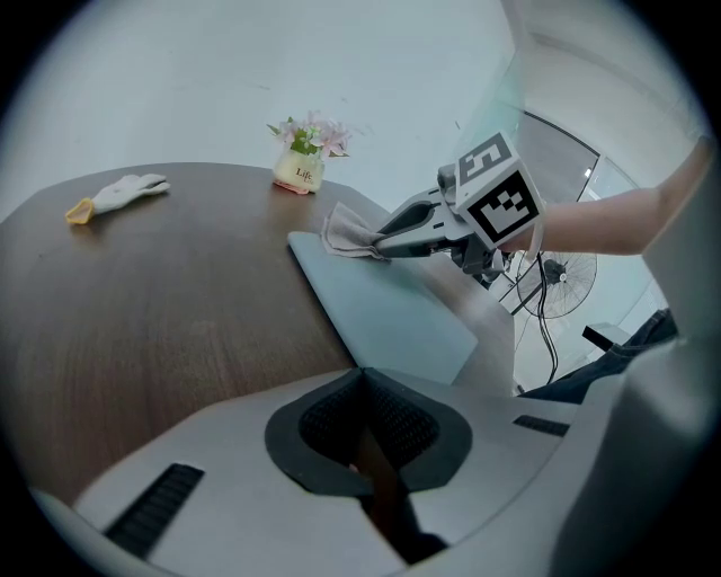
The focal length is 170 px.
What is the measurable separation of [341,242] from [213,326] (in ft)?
0.534

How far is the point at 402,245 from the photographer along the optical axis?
200 millimetres

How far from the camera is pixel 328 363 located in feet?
0.378

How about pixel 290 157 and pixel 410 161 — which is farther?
pixel 410 161

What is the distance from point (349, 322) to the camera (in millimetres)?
140

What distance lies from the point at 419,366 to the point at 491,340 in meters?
0.183

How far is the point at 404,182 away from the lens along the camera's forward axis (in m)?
0.914

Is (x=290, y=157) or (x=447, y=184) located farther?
(x=290, y=157)

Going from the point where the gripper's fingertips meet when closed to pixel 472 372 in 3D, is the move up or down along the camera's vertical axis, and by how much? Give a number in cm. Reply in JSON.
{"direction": "down", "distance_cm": 4.0}

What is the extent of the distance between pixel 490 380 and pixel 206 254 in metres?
0.344

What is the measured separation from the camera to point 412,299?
0.193m

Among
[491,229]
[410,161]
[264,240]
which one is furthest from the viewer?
[410,161]

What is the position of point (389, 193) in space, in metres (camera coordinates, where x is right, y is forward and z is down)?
(0.149, 0.904, -0.539)

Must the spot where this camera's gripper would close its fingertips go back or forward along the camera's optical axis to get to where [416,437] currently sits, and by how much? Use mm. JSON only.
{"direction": "back", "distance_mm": 49}

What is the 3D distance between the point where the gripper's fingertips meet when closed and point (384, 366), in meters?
0.020

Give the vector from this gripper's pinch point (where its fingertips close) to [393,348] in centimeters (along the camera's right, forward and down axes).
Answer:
(1.8, 2.8, -0.1)

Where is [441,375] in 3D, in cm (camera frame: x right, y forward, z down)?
(7.0, 13.6, 8.1)

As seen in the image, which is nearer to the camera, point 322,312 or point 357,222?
point 322,312

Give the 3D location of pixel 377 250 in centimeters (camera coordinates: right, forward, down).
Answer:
(2.0, 22.8, -4.9)

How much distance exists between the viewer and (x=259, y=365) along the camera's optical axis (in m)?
0.094

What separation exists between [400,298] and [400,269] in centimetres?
6.9

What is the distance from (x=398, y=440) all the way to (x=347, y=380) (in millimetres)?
44

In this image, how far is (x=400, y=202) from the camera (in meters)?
1.004

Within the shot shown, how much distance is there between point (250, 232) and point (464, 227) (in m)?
0.244

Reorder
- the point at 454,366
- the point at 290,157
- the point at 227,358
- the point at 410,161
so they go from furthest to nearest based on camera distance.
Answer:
the point at 410,161
the point at 290,157
the point at 454,366
the point at 227,358

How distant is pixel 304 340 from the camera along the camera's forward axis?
121 millimetres

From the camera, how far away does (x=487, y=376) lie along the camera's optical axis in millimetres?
163
